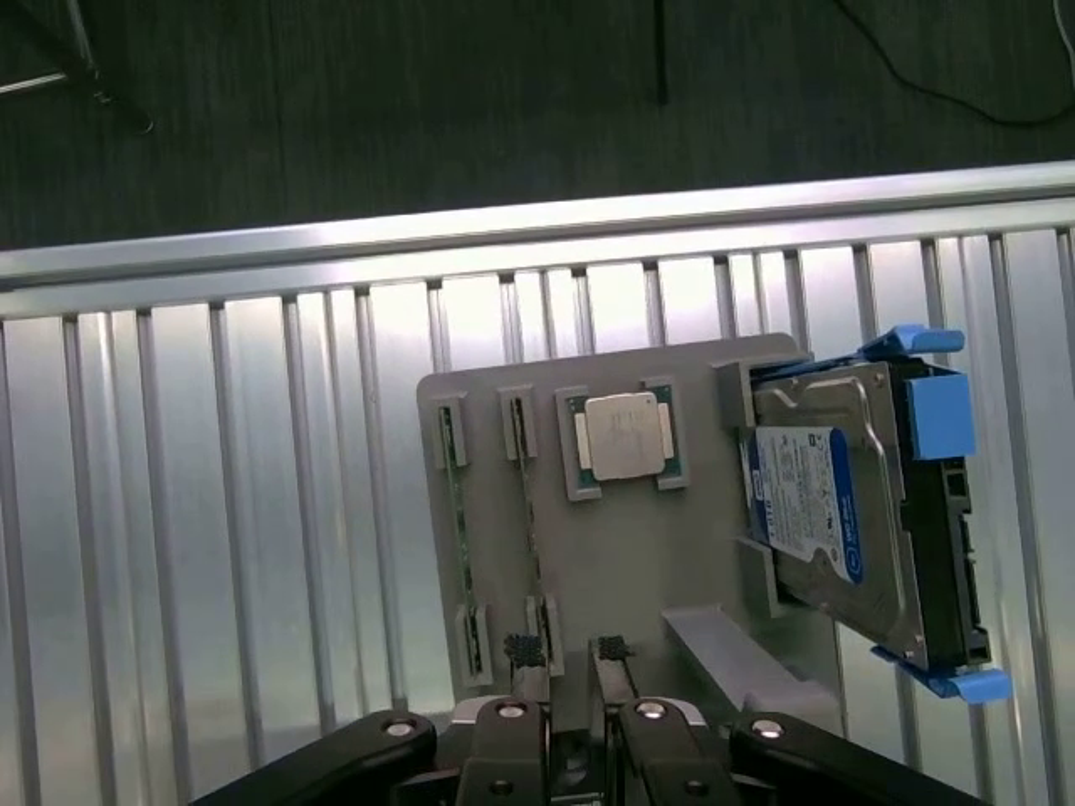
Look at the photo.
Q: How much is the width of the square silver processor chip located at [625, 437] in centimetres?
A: about 3.8 cm
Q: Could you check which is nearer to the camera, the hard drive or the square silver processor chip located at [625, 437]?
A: the hard drive
